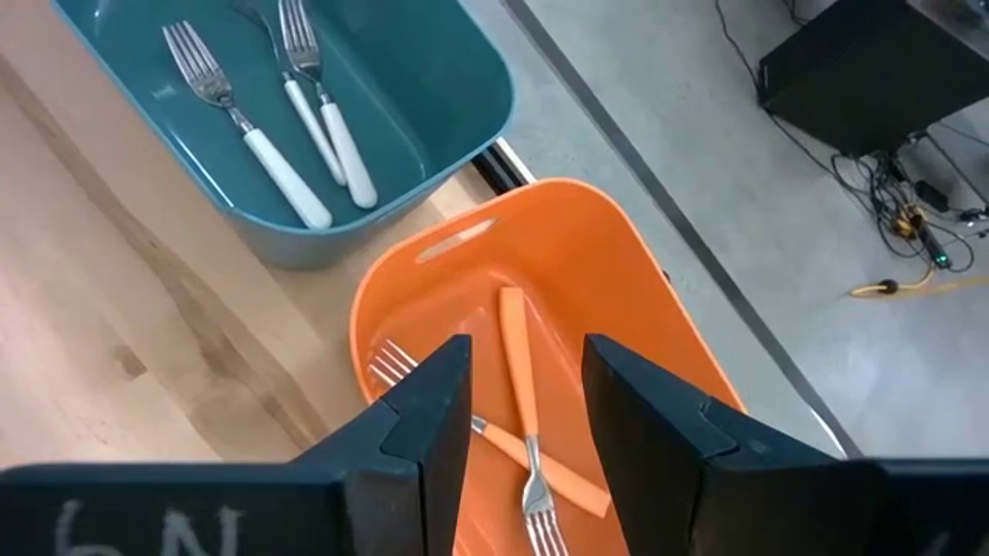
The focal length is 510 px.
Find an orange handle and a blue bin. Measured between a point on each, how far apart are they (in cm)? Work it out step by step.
Orange handle: at (513, 298), depth ≈ 39.4 cm
Blue bin: at (418, 79), depth ≈ 37.4 cm
Difference in the image plane ≈ 17.8 cm
Depth difference = 39.4 - 37.4 = 2.0 cm
Distance = √(difference in the image plane² + depth difference²) = √(17.8² + 2.0²) = 17.9 cm
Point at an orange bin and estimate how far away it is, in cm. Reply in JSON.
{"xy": [547, 240], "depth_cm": 36.0}
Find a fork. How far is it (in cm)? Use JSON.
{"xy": [197, 64], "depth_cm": 34.8}
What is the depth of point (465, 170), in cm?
42.5
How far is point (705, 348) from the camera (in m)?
0.310
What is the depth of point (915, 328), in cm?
204.8
